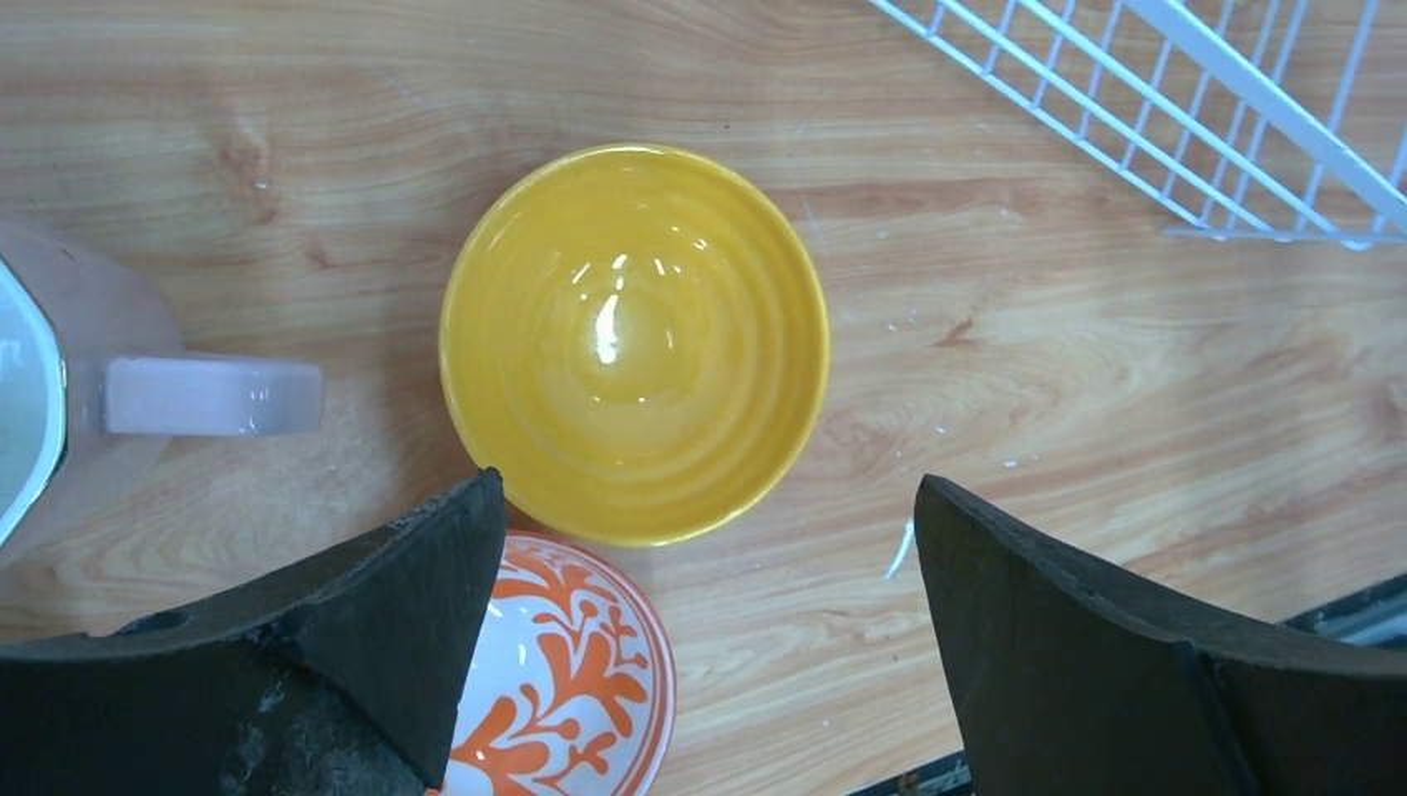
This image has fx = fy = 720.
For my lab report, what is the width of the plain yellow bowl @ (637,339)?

0.124 m.

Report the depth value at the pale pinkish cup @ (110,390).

0.134 m.

